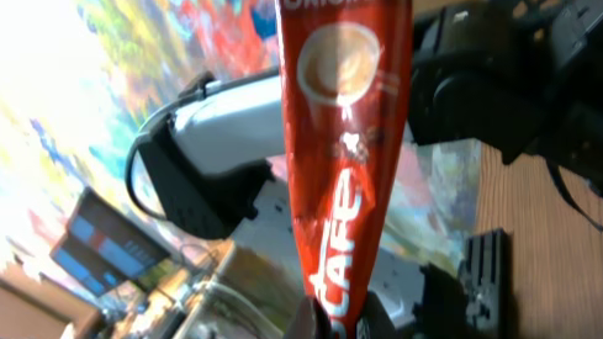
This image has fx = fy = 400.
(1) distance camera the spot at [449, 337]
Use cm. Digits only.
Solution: 40.3
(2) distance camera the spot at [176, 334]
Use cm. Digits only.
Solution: 144.1
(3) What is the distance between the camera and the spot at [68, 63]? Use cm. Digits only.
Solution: 128.4
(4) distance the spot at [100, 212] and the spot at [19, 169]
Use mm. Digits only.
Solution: 837
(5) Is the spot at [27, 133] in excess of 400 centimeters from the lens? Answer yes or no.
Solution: No.
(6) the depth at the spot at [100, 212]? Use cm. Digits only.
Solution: 142.7
